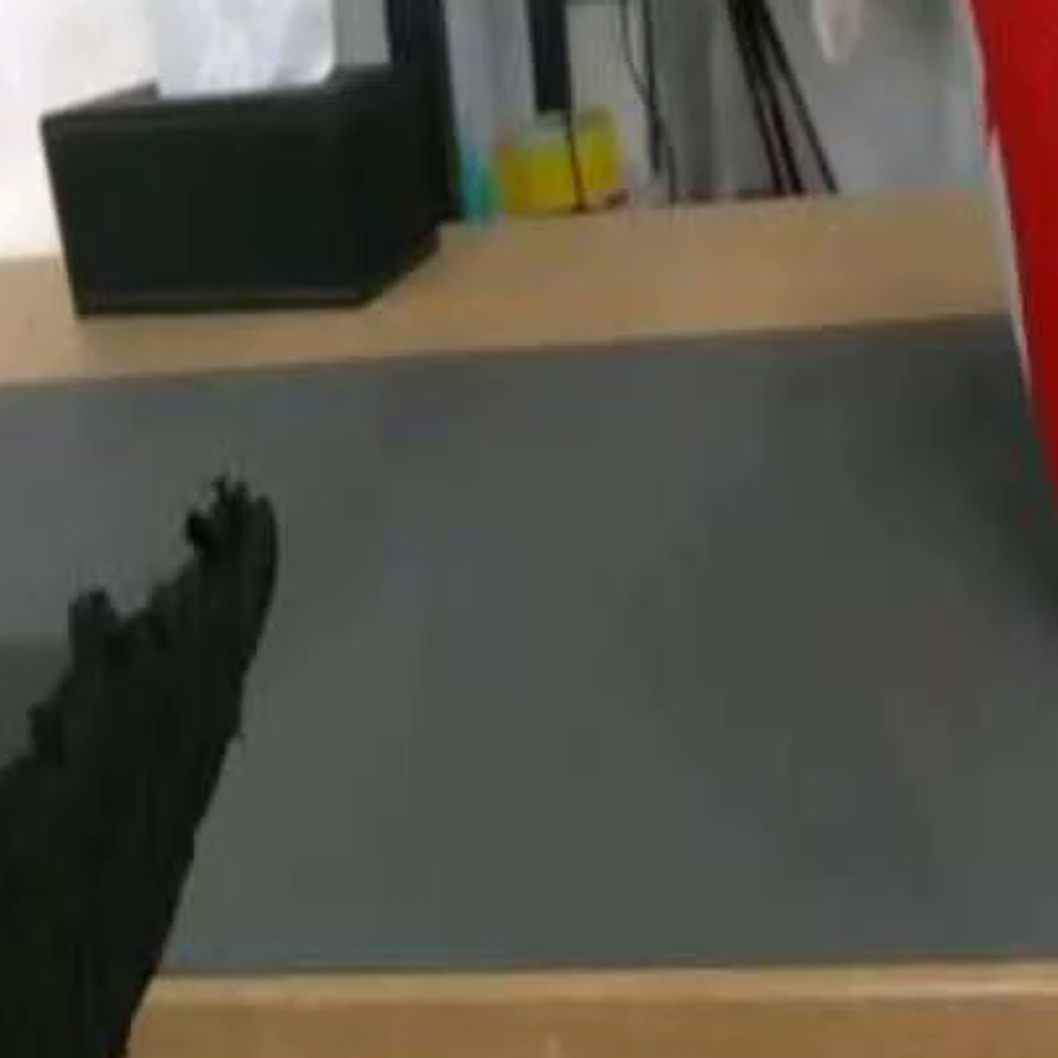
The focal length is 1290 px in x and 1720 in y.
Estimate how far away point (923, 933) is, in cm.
30.9
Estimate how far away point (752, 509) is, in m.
0.497
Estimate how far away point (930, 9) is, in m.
3.023
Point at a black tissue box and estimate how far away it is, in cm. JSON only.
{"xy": [307, 195], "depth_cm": 75.0}
